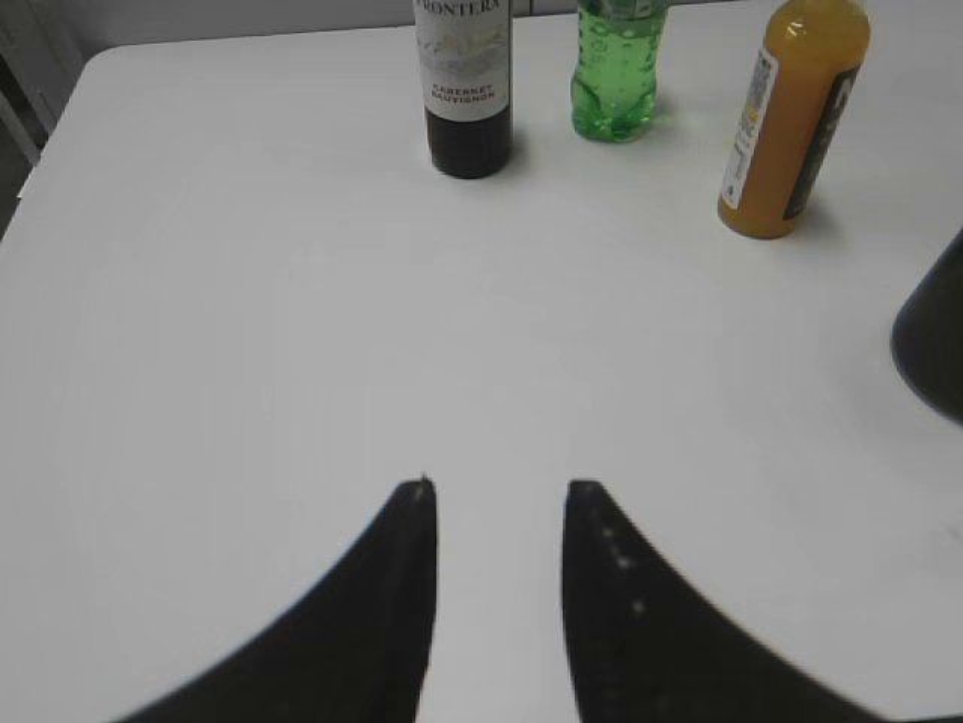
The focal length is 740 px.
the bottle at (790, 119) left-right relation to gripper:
right
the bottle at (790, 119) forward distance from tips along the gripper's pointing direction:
13.3 inches
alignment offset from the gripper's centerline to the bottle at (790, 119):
right 6.6 inches; up 1.6 inches
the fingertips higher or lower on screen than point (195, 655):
higher
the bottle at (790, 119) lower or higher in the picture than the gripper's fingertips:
higher
